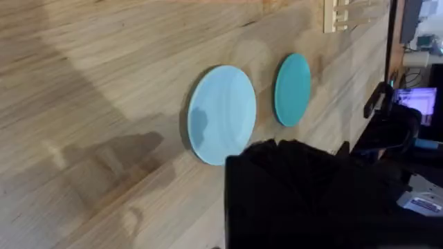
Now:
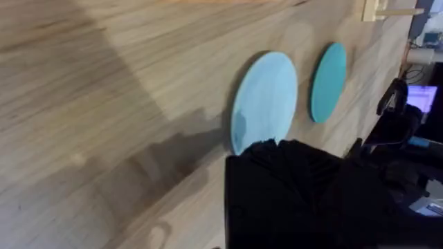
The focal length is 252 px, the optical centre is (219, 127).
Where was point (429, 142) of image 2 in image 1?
[438, 143]
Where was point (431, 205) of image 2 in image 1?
[416, 199]
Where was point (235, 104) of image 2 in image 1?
[190, 111]
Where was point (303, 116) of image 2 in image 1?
[270, 120]
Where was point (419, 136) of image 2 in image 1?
[424, 138]
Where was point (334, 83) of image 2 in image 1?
[300, 89]
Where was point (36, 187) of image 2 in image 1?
[17, 176]
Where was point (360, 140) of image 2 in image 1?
[347, 142]
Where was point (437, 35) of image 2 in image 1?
[430, 38]
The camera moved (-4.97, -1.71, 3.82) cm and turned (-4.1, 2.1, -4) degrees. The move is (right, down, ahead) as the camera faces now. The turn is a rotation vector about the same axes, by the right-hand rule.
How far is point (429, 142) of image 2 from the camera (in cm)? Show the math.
Match in image 1: (438, 143)
Lens distortion: small
Corrected for the turn = (438, 143) rotated by (4.1, -2.1, 4) degrees = (421, 139)
Shift in x = 421 - 429 = -8 px, too small to triangulate
Estimated depth ≈ 207.7 cm
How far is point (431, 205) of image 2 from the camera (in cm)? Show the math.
Match in image 1: (416, 199)
Lens distortion: small
Corrected for the turn = (416, 199) rotated by (4.1, -2.1, 4) degrees = (393, 191)
Shift in x = 393 - 431 = -38 px
Pixels from centre = 393 - 219 = 174 px
Depth = (focal length * move right - pixels from centre * move ahead) / shift = (252 * (-4.97) - 174 * 3.82) / (-38) = (-1252.44 - 664.68) / (-38) = -1917.12 / (-38) = 50.5 cm
